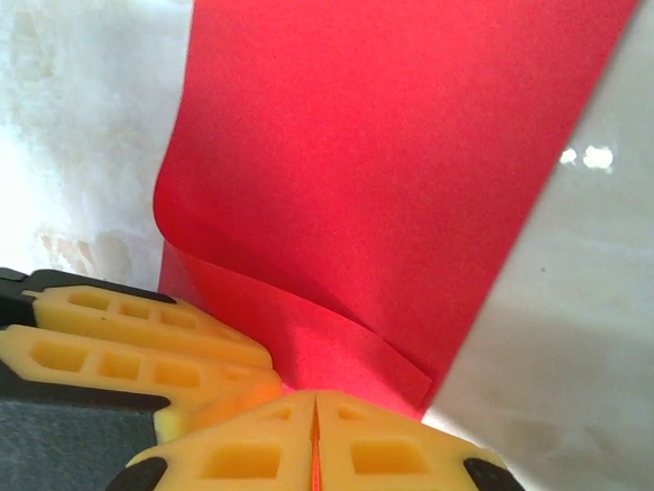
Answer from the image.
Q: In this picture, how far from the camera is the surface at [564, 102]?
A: The depth is 7.0 centimeters.
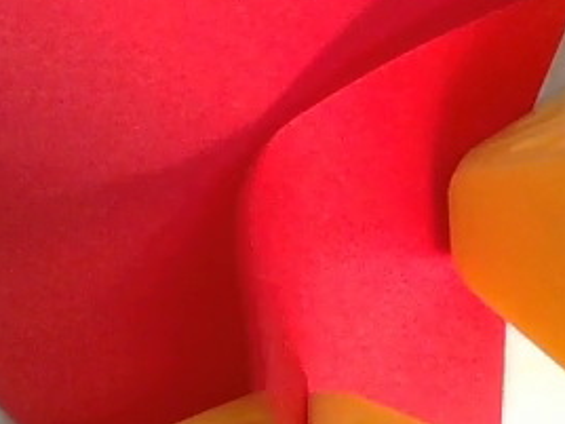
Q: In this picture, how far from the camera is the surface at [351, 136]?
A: The depth is 9.8 centimeters.
